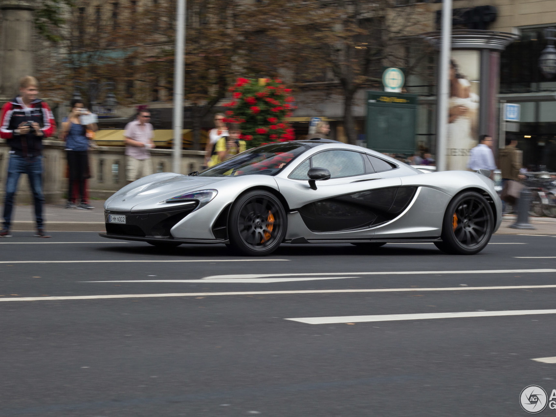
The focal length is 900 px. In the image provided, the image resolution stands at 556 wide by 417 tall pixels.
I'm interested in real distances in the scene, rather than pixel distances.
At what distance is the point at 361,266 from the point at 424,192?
1749mm

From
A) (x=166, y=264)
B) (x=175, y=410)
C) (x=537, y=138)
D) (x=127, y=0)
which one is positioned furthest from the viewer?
(x=127, y=0)

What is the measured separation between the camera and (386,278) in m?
7.89

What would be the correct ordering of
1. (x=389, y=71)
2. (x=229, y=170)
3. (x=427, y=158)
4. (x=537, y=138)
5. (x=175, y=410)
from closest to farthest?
(x=175, y=410) < (x=229, y=170) < (x=389, y=71) < (x=427, y=158) < (x=537, y=138)

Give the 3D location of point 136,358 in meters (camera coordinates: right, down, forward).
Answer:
(-0.68, 0.72, 4.36)

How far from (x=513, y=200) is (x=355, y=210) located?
1041cm

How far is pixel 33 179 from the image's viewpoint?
10229 mm

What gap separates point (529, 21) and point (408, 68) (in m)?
5.23

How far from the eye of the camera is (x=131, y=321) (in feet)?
17.4

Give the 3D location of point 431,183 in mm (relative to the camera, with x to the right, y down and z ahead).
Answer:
(1741, -284, 10288)

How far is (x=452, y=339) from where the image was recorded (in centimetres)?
516

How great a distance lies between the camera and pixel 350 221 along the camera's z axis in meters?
9.77

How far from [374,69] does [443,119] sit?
18.9 meters

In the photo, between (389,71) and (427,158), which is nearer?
(389,71)

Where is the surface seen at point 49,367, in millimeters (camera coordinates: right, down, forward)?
(-1039, 724, 4110)

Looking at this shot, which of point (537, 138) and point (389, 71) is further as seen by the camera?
point (537, 138)

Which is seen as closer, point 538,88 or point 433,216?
point 433,216

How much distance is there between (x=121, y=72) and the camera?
2947 cm

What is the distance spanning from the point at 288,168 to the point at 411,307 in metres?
3.52

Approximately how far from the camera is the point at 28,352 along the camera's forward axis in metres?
4.42

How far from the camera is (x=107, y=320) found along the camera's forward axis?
531 cm

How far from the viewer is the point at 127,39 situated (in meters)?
29.3

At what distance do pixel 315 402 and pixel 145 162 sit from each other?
12606mm
